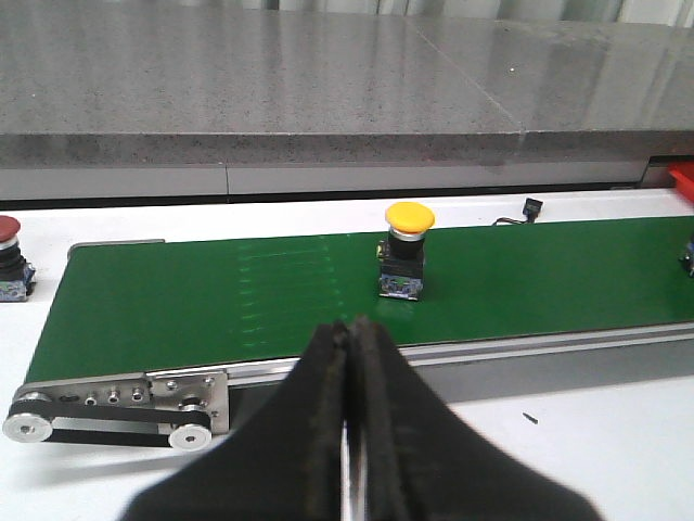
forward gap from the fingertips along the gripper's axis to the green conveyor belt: 26.7 cm
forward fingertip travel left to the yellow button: 30.4 cm
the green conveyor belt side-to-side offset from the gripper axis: 15.6 cm to the left
